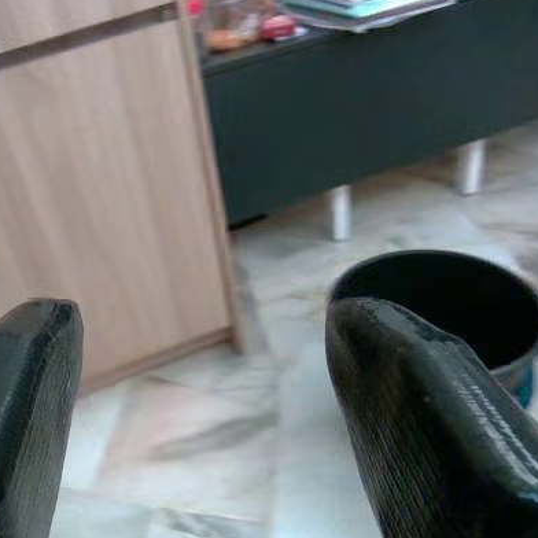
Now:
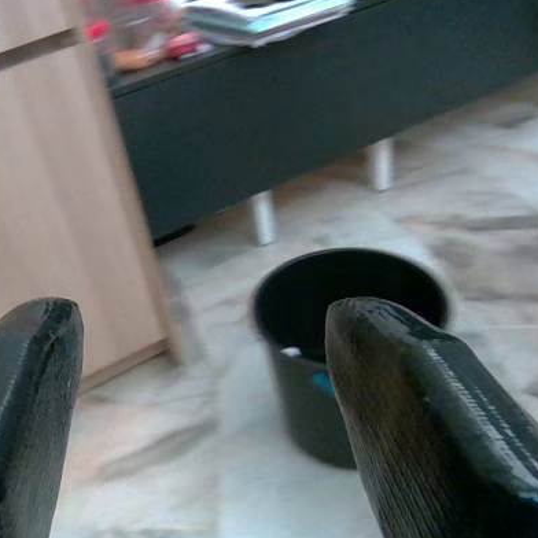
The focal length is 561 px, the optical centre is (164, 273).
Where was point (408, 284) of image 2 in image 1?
[499, 295]
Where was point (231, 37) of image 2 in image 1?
[330, 22]
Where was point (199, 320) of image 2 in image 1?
[264, 311]
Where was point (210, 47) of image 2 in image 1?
[307, 31]
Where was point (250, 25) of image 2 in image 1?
[352, 9]
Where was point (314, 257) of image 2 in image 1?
[395, 257]
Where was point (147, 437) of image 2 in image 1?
[205, 422]
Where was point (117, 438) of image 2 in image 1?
[174, 420]
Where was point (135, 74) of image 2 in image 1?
[225, 55]
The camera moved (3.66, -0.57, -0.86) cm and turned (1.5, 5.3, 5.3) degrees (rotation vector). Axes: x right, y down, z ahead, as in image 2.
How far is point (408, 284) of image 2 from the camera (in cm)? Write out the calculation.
In image 1: (499, 295)
Lens distortion: small
Corrected for the turn = (499, 295) rotated by (-1.5, -5.3, -5.3) degrees = (434, 281)
Disparity in x = 434 - 408 = 26 px
Pixels from centre = 434 - 164 = 270 px
Depth = (focal length * move right - pixels from centre * move ahead) / disparity = (561 * 3.66 - 270 * (-0.86)) / 26 = (2053.26 - (-232.2)) / 26 = 2285.46 / 26 = 87.9 cm
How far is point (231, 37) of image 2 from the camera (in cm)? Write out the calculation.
In image 1: (330, 22)
Lens distortion: small
Corrected for the turn = (330, 22) rotated by (-1.5, -5.3, -5.3) degrees = (251, 33)
Disparity in x = 251 - 231 = 20 px
Pixels from centre = 251 - 164 = 87 px
Depth = (focal length * move right - pixels from centre * move ahead) / disparity = (561 * 3.66 - 87 * (-0.86)) / 20 = (2053.26 - (-74.82)) / 20 = 2128.08 / 20 = 106.4 cm
